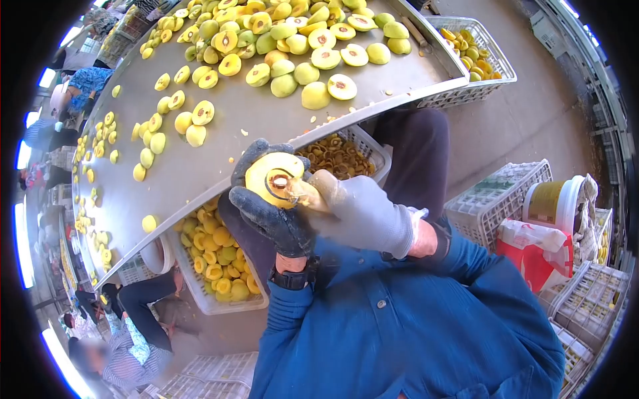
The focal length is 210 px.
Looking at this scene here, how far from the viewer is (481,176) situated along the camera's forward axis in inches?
30.90

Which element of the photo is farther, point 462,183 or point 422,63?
point 462,183

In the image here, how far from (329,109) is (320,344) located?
0.436 metres

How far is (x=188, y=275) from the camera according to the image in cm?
65.7

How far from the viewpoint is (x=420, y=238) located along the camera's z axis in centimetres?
22.1

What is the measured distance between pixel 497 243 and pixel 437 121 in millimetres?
487

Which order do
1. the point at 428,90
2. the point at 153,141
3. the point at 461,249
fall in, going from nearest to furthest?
the point at 461,249 < the point at 428,90 < the point at 153,141

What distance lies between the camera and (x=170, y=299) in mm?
928

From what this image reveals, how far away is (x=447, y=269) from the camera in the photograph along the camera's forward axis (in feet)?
0.781

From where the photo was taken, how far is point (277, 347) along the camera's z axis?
0.246 m

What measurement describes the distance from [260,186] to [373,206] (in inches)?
4.58

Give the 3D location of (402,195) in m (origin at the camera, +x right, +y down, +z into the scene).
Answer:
(0.148, -0.021, 0.397)

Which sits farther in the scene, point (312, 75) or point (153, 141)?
point (153, 141)

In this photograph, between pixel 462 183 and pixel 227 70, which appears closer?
pixel 227 70

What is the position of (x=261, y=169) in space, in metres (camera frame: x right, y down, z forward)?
(-0.069, -0.038, 0.199)

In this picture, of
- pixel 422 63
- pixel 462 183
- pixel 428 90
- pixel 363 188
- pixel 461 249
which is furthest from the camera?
pixel 462 183

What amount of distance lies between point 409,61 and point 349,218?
459 mm

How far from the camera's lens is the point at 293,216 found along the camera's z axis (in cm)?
21.5

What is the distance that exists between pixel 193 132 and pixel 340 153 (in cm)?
49.3

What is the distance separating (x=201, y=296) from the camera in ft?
2.209

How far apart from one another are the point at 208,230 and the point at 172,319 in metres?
0.939

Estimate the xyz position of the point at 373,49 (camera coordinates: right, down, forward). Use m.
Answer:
(0.102, -0.362, 0.366)

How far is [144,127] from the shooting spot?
0.452m
